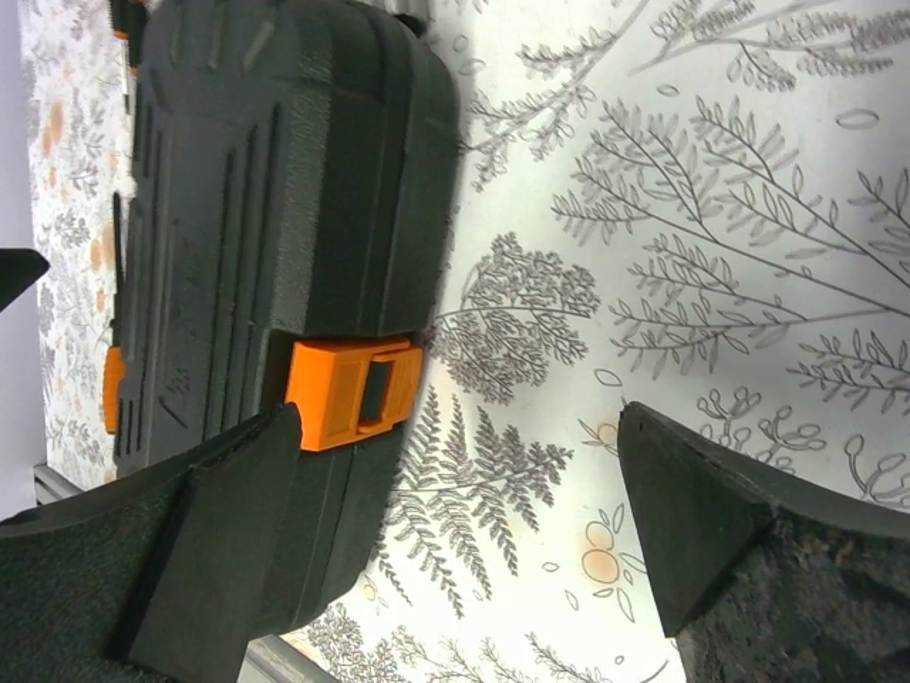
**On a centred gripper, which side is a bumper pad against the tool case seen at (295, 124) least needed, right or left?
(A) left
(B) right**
B

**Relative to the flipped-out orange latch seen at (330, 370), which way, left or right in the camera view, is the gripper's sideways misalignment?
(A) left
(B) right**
B

